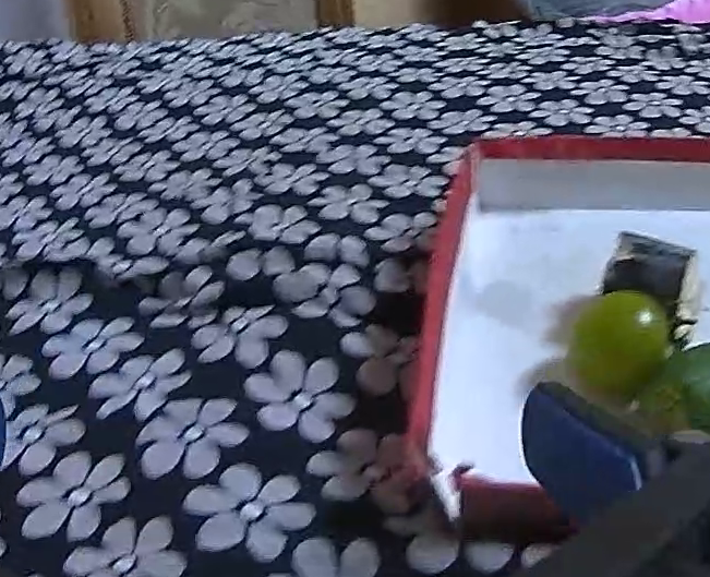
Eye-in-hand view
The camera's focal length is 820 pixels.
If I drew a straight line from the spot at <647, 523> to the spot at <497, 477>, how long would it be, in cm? Approximately 15.9 centimetres.
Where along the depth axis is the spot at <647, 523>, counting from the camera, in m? Roughly 0.079 metres.
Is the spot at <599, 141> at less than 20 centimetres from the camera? Nope
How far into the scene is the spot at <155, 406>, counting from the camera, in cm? Roughly 27.3 centimetres.
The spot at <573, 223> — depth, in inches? The spot at <573, 223> sits about 13.7 inches away.
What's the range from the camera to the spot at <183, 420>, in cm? Somewhere near 26.4 centimetres.
